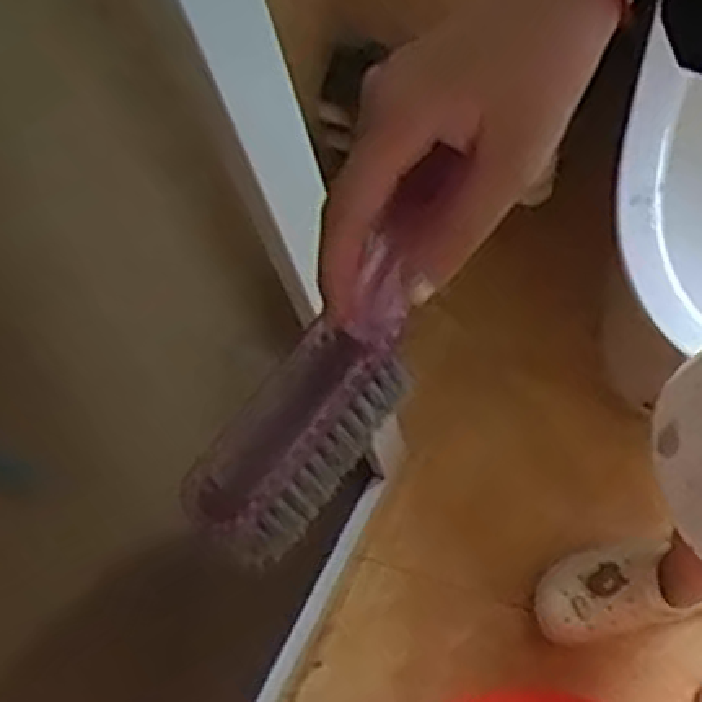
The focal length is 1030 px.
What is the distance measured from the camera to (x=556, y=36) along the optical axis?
0.357 meters

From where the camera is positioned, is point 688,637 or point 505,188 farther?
point 688,637

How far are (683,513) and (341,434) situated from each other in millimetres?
458

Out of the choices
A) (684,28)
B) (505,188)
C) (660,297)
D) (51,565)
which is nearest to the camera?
(505,188)

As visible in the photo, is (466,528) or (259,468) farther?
(466,528)

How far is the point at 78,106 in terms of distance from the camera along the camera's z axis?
0.631m

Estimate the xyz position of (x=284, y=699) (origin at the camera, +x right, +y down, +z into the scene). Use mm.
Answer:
(-79, 409, 1187)

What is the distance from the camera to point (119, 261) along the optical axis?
843 millimetres

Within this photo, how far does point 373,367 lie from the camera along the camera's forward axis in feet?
1.233

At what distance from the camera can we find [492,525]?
126.8 cm

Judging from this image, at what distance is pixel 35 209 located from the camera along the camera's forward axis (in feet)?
2.339

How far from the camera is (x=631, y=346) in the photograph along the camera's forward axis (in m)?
1.280

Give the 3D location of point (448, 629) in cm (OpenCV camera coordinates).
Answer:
(12.2, 34.9, 126.4)

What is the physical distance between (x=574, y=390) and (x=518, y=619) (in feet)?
0.957

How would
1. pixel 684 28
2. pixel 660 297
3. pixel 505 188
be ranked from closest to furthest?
pixel 505 188 < pixel 684 28 < pixel 660 297

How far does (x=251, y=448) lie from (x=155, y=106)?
1.313ft

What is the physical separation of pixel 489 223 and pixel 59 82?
0.315 meters

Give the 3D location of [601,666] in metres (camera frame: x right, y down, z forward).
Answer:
(0.298, 0.375, 1.182)

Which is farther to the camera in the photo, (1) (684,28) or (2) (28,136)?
(2) (28,136)

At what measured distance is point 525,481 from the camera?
127.5 centimetres

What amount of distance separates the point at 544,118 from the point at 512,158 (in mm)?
18

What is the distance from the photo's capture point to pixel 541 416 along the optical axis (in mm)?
1261

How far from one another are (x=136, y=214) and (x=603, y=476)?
2.458 ft
